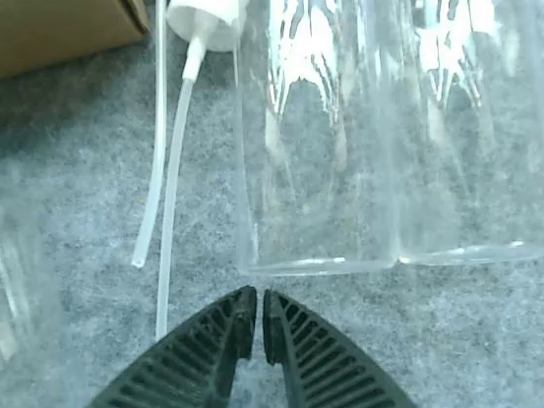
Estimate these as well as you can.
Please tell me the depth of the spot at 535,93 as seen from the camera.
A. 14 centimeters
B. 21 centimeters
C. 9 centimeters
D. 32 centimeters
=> A. 14 centimeters
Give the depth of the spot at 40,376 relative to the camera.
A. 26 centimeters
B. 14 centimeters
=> B. 14 centimeters
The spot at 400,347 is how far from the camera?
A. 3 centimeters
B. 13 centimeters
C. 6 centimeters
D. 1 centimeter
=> B. 13 centimeters
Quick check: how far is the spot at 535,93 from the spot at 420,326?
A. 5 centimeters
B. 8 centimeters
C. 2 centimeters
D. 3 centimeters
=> B. 8 centimeters
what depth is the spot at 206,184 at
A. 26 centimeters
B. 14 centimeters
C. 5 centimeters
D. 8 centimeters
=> B. 14 centimeters
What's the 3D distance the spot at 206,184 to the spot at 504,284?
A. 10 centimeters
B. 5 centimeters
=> A. 10 centimeters
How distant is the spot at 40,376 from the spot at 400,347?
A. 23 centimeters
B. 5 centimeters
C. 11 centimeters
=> C. 11 centimeters
